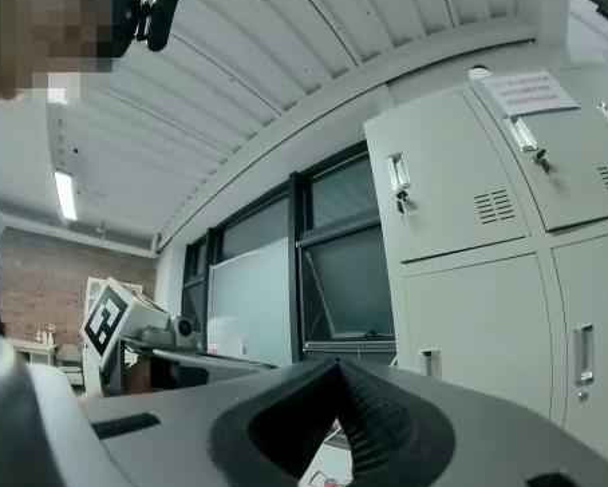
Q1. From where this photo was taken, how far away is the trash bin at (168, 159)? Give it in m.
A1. Can't see any trash bin.

Q2. Locate any lockers with one point.
A2. (506, 316)

